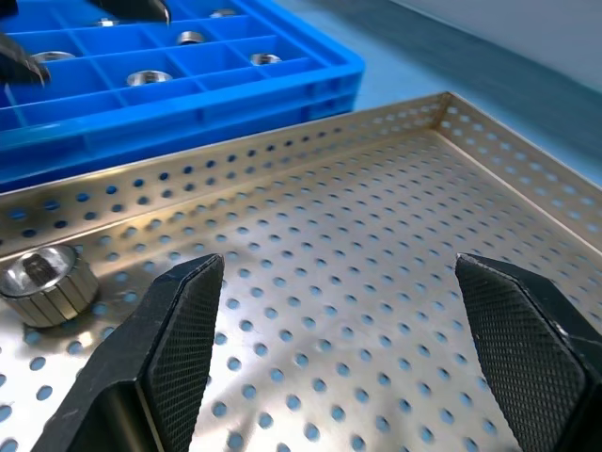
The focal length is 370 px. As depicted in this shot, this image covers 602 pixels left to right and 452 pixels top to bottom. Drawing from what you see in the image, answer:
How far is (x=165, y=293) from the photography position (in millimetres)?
75

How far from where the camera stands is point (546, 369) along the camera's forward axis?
6.5 centimetres

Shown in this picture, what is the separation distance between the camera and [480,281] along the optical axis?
9.0cm

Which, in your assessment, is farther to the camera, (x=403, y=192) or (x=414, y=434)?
(x=403, y=192)

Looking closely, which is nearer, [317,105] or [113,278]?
[113,278]

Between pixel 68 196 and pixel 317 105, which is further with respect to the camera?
pixel 317 105

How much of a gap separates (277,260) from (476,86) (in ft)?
1.199

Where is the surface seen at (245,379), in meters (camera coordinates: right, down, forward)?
(-0.024, 0.074, 0.178)

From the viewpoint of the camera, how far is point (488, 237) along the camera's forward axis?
0.902 ft

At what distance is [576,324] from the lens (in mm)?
65

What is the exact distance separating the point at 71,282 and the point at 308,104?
19.8 cm

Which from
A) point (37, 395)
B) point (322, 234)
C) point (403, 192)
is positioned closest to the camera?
point (37, 395)

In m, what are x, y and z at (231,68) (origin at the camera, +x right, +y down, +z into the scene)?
(-0.058, -0.142, 0.335)

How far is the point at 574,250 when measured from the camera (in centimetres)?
28.1

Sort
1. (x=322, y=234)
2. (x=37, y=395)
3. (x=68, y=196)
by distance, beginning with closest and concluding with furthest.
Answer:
(x=37, y=395)
(x=68, y=196)
(x=322, y=234)

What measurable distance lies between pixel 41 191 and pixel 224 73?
16.7cm

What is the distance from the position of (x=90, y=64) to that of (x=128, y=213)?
0.133 metres

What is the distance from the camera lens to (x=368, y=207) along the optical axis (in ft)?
0.901

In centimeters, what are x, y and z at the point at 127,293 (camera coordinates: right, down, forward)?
(-9.0, 3.6, 19.8)

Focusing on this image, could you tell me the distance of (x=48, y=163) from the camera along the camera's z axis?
19.3 cm

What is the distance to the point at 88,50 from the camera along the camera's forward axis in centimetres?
31.3

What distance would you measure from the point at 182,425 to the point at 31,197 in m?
0.168

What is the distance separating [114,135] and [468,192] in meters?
0.265
